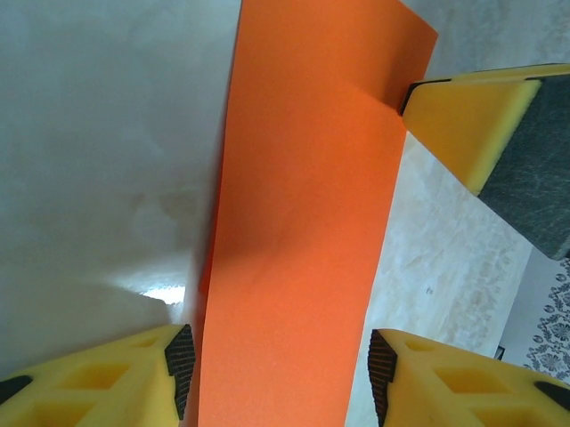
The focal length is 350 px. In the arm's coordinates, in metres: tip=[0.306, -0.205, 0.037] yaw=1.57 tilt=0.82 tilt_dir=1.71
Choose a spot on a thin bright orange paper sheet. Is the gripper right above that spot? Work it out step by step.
Thin bright orange paper sheet: at (315, 138)
Spot straight below the gripper: (228, 309)
Offset right in the picture ≈ 0.037 m
Offset up in the picture ≈ 0.049 m
Picture right, in the arm's axes = (cos(yaw), sin(yaw)) = (cos(1.57), sin(1.57)) = (0.001, 1.000)
Picture up, in the arm's axes = (-sin(yaw), cos(yaw)) = (-1.000, 0.001)
Move = offset right · picture right + offset up · picture up = 0.037 · (0.001, 1.000) + 0.049 · (-1.000, 0.001) = (-0.049, 0.037) m
Goal = tip + move = (0.306, -0.205) + (-0.049, 0.037) = (0.257, -0.168) m
Distance to move = √((-0.049)² + 0.037²) = 0.061 m
Lined up (within 0.02 m)? 0.061 ≥ 0.02, so no
